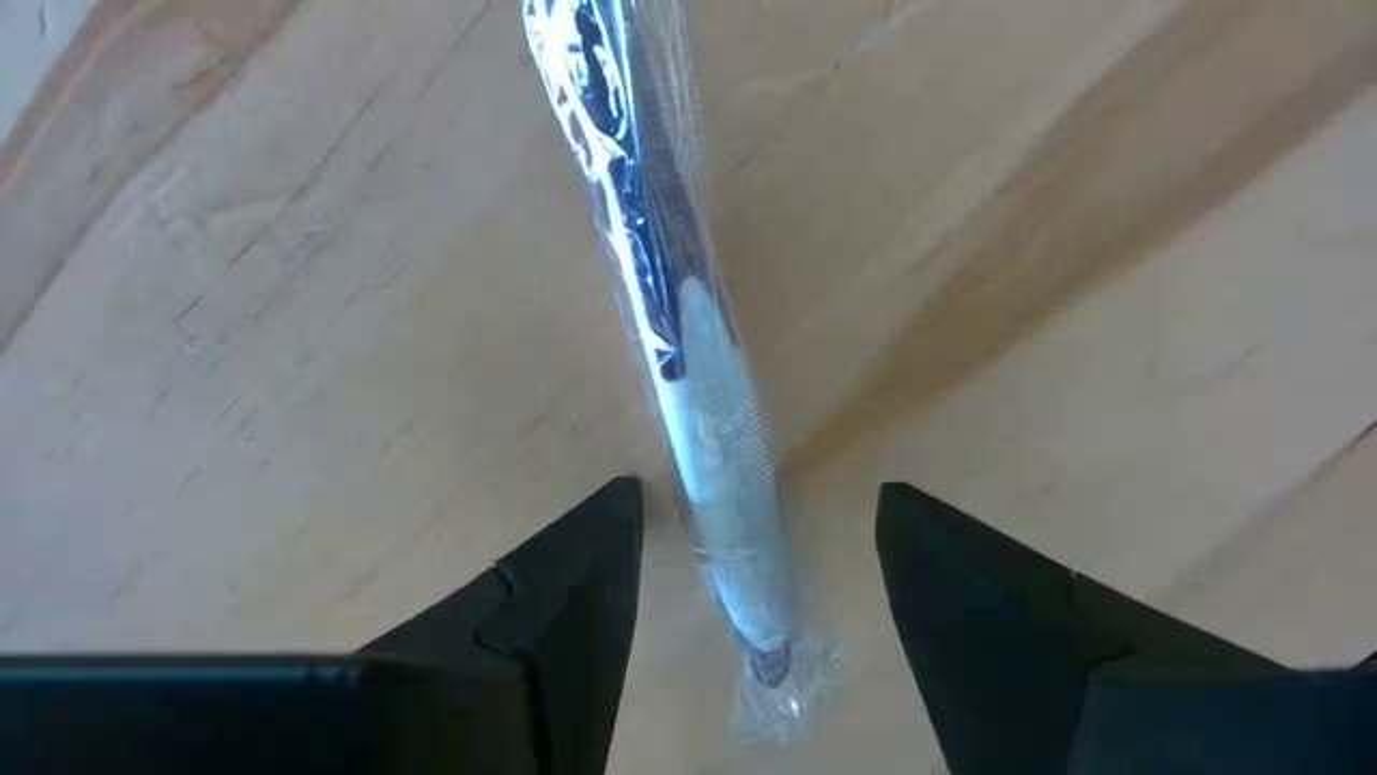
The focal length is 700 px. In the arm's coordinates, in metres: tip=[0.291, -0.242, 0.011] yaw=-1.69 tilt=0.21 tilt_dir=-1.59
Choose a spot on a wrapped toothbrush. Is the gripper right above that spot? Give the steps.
Wrapped toothbrush: at (687, 369)
Going straight down, the gripper lands at: (749, 500)
Gap right in the picture ≈ -0.010 m
Gap up in the picture ≈ 0.024 m
Picture right, in the arm's axes = (cos(yaw), sin(yaw)) = (cos(-1.69), sin(-1.69)) = (-0.119, -0.993)
Picture up, in the arm's axes = (-sin(yaw), cos(yaw)) = (0.993, -0.119)
Move = gap right * picture right + gap up * picture up = -0.010 * (-0.119, -0.993) + 0.024 * (0.993, -0.119) = (0.025, 0.007) m
Target = tip + move = (0.291, -0.242) + (0.025, 0.007) = (0.316, -0.235) m
Distance to move = sqrt(0.025^2 + 0.007^2) = 0.026 m
Lined up (within 0.02 m)? 0.026 >= 0.02, so no
